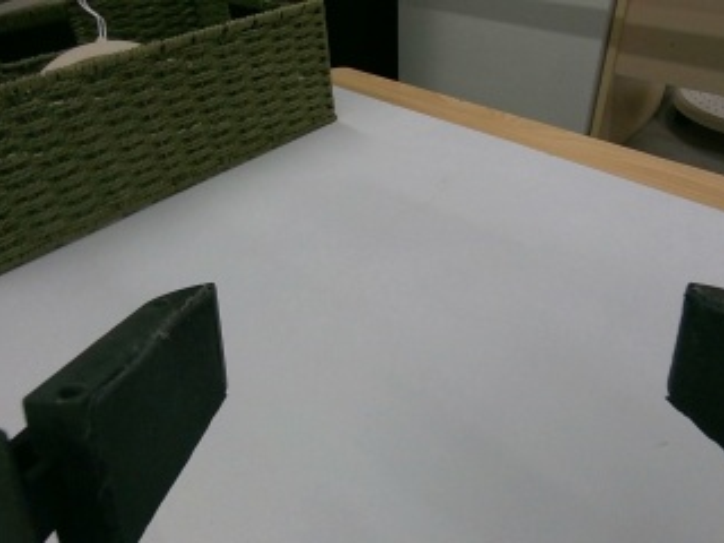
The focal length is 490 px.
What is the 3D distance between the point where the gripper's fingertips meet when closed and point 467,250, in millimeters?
246

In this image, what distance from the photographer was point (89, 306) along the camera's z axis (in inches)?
13.65

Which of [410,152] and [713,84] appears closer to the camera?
[410,152]

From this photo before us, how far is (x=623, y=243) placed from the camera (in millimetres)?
336

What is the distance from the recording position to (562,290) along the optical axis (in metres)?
0.308

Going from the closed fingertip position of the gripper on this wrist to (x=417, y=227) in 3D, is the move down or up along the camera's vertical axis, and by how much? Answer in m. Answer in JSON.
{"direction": "up", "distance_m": 0.040}

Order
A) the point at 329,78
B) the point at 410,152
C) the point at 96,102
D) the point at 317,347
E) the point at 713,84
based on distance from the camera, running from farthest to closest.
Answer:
the point at 713,84, the point at 329,78, the point at 410,152, the point at 96,102, the point at 317,347

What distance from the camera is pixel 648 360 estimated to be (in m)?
0.260

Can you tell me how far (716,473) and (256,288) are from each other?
27.8 cm

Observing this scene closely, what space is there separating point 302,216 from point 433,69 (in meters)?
1.445

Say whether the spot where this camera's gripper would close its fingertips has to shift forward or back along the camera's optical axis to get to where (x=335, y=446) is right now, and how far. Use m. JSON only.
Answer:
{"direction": "forward", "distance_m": 0.134}

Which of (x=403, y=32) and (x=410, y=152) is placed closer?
(x=410, y=152)

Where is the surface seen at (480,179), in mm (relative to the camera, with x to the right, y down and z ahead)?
(103, -79, 417)

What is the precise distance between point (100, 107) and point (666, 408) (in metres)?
0.421

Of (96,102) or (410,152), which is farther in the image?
(410,152)

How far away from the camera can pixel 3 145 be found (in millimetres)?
350

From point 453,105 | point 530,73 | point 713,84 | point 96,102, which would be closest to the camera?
point 96,102

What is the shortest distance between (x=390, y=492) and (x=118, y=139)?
0.334m

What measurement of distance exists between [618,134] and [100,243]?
163.5cm

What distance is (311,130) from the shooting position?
51.7 centimetres

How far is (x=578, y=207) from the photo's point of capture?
0.374m

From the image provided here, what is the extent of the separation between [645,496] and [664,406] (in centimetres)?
5.3

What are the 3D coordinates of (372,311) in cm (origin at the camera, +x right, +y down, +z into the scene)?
(0.7, 2.5, 31.3)

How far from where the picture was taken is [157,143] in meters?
0.419

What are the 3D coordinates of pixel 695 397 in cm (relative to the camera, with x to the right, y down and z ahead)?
(5.9, 2.2, 8.3)

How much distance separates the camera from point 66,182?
1.261 ft

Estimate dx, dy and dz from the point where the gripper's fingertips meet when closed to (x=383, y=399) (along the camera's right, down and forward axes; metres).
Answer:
(-0.006, 0.062, 0.151)
